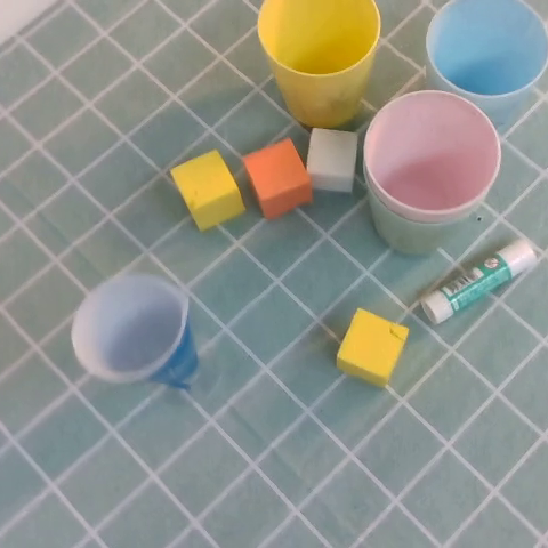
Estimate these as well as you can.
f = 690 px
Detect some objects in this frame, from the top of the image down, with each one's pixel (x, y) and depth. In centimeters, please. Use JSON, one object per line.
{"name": "yellow cup", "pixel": [320, 54], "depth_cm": 49.6}
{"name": "pink cup", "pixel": [430, 155], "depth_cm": 44.8}
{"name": "orange block", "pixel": [280, 179], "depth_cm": 46.0}
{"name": "yellow block", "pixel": [206, 184], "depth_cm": 45.9}
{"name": "white and green tube", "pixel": [518, 257], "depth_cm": 46.8}
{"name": "blue cup", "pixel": [130, 328], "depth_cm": 38.1}
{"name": "yellow block", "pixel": [371, 348], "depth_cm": 42.7}

